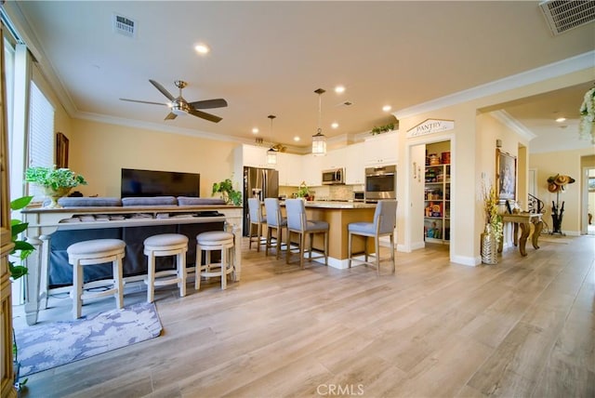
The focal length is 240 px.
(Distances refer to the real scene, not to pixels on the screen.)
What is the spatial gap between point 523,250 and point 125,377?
19.4 ft

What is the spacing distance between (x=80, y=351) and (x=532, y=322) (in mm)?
3434

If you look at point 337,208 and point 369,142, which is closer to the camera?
point 337,208

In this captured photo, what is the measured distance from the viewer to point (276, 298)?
246 centimetres

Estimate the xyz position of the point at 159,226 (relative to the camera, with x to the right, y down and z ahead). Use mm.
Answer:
(-1603, 319, 2803)

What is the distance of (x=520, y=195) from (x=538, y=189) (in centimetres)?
282

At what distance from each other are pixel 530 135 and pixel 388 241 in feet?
15.4

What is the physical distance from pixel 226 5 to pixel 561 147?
980cm

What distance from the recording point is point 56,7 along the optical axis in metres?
2.08

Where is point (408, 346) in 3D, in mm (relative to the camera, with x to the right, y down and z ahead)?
(774, 1026, 1681)

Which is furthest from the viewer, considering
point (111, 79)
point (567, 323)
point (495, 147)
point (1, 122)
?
point (495, 147)

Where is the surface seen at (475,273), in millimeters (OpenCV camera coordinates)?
(2425, 1019, 3287)

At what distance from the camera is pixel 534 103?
4.07 meters

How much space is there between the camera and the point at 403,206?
4.61 m

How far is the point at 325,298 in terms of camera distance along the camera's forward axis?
8.14ft

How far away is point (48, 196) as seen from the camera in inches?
81.4

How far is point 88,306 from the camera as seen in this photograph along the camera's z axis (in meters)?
2.29

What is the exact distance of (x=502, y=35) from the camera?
238 cm

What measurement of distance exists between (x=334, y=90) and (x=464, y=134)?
2.14 m

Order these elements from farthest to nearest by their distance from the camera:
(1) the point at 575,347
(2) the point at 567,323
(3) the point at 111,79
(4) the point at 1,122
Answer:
1. (3) the point at 111,79
2. (2) the point at 567,323
3. (1) the point at 575,347
4. (4) the point at 1,122

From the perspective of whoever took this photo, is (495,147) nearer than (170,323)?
No

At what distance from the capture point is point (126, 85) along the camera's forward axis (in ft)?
11.6

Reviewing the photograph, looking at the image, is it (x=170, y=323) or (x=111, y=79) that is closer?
(x=170, y=323)
